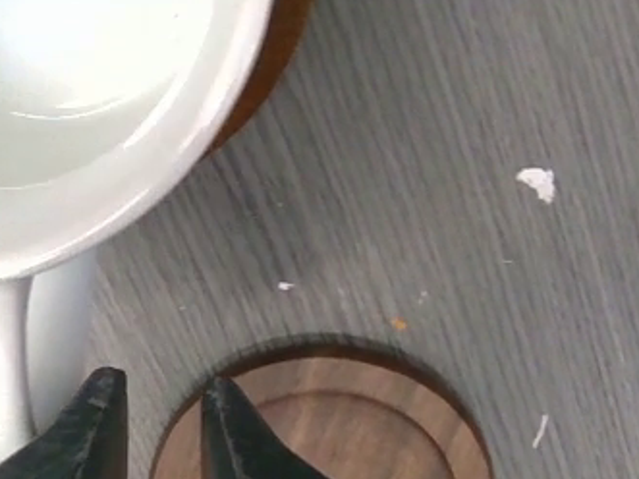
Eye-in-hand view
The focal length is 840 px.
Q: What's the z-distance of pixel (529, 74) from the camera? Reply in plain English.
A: The depth of pixel (529, 74) is 7.8in.
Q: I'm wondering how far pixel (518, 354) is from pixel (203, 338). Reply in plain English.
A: Between pixel (203, 338) and pixel (518, 354), the distance is 3.1in.
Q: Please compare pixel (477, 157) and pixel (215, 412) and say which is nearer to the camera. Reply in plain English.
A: Weighing pixel (477, 157) against pixel (215, 412) for camera distance, the nearer is pixel (215, 412).
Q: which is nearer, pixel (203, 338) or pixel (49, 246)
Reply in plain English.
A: For pixel (203, 338) versus pixel (49, 246), closer to the camera is pixel (49, 246).
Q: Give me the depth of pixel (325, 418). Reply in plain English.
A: Seen from the camera, pixel (325, 418) lies at a depth of 8.2in.
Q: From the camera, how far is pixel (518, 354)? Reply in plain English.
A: Pixel (518, 354) sits 8.5in from the camera.
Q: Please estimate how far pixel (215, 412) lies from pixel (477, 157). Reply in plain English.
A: A string stretched from pixel (215, 412) to pixel (477, 157) would measure 4.1in.
